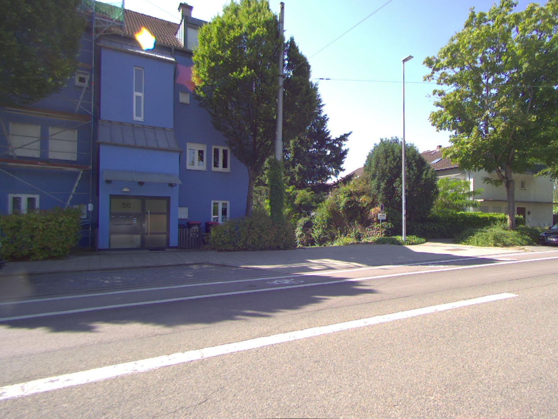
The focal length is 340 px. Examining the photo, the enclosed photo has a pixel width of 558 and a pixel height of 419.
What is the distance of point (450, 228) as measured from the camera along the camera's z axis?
24.0m

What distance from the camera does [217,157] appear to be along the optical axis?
21657 mm

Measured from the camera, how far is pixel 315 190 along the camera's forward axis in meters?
34.7

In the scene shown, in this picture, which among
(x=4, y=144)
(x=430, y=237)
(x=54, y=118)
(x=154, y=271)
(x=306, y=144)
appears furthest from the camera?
(x=306, y=144)

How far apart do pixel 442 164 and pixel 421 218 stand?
48.8 feet

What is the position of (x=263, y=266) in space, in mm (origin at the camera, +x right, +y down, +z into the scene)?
(-481, 1723, 10793)

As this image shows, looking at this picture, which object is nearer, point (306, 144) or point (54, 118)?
point (54, 118)

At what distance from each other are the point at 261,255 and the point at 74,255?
6.14m

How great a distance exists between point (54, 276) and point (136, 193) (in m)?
5.43

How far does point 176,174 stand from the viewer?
47.4 feet

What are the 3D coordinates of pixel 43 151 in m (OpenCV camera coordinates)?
(-9.58, -2.27, 14.64)

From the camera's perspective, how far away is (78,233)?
40.8 feet

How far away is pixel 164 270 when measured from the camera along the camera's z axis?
9.91m

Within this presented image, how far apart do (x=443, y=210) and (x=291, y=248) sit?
1501 cm

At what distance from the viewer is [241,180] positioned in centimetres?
1846

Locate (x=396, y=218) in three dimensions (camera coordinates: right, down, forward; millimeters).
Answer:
(7440, 531, 21367)

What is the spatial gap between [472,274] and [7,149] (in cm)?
1688

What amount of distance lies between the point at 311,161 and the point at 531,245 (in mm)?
21255

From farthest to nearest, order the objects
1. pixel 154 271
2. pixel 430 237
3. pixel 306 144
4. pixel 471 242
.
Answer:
pixel 306 144 > pixel 430 237 > pixel 471 242 > pixel 154 271

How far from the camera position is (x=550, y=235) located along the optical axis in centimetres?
1965

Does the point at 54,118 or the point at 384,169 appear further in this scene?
the point at 384,169

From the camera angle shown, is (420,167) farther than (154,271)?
Yes

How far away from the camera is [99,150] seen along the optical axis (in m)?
13.5
